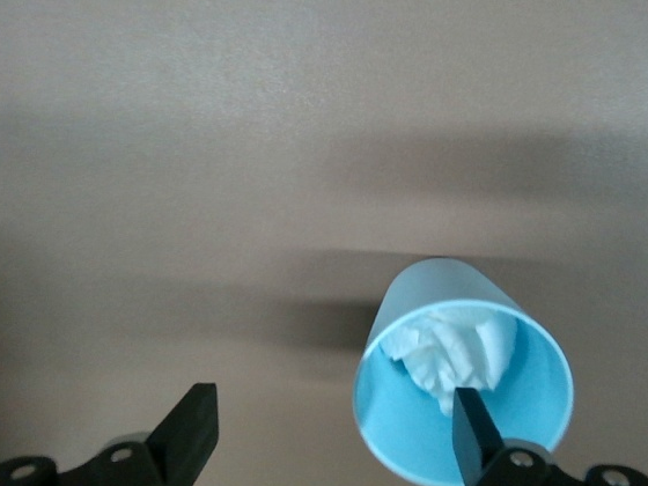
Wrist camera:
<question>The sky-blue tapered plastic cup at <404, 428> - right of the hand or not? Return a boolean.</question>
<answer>True</answer>
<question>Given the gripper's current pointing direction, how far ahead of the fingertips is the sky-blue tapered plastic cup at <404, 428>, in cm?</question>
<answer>~2.1 centimeters.</answer>
